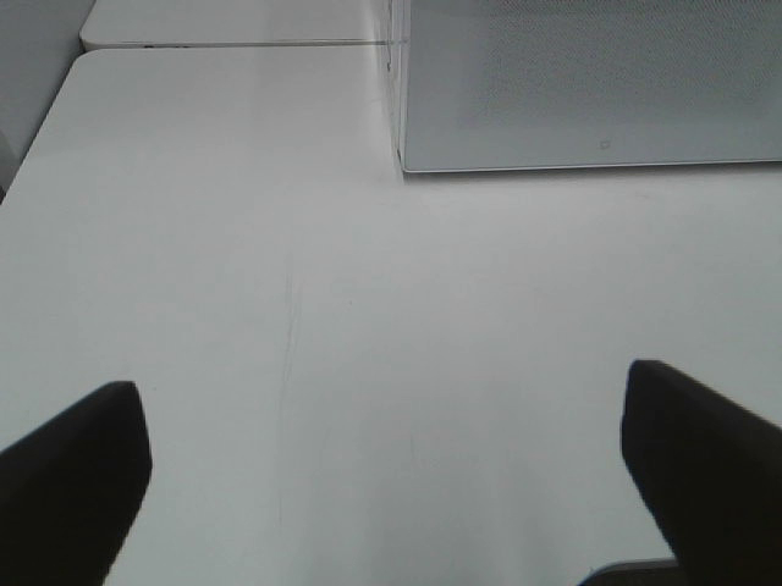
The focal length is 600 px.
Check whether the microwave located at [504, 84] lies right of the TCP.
Yes
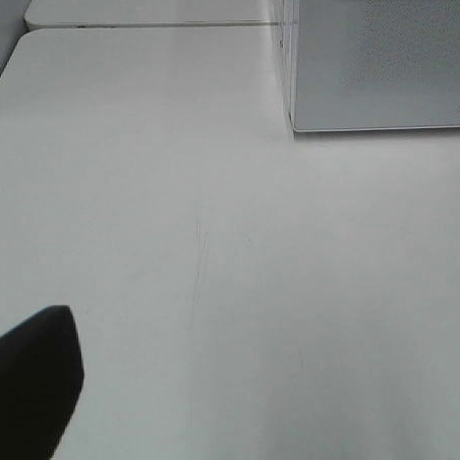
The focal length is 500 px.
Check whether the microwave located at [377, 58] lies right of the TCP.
Yes
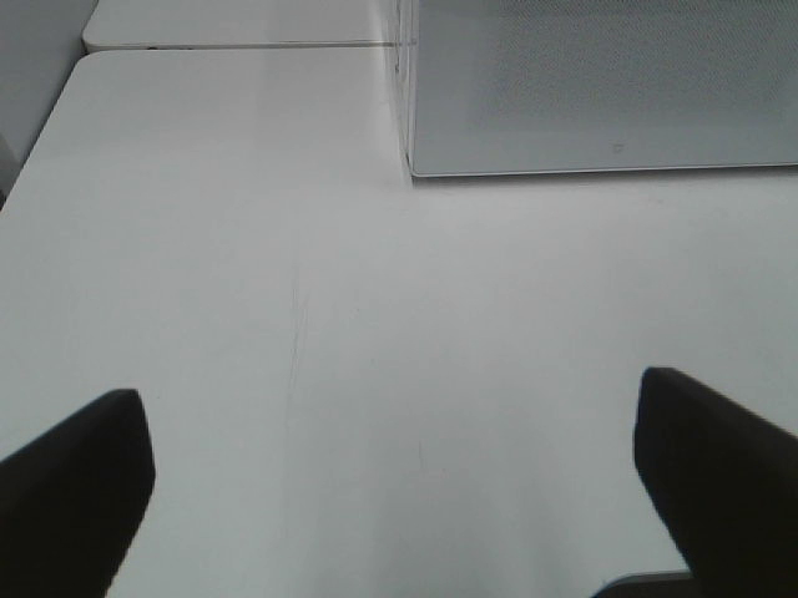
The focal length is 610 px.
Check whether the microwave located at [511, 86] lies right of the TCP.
Yes
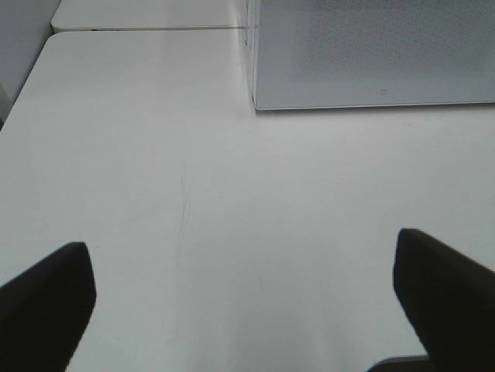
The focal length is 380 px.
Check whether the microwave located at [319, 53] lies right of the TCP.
Yes
